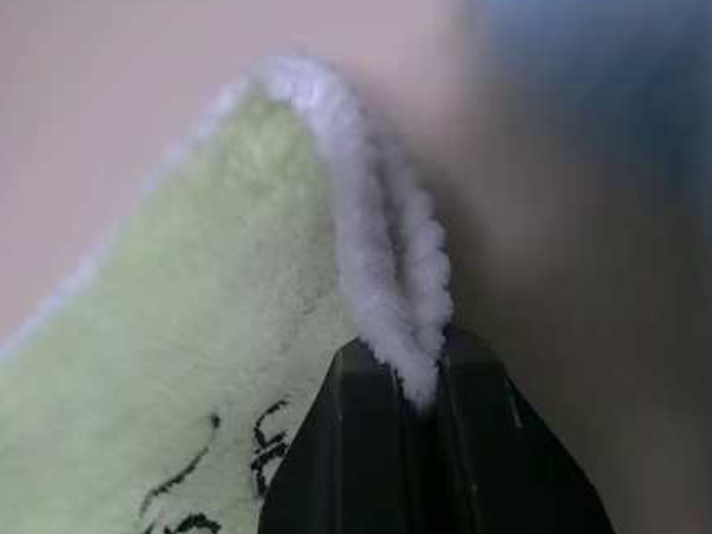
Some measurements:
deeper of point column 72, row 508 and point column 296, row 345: point column 72, row 508
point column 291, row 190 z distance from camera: 0.13 metres
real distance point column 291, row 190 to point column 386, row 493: 0.08 metres
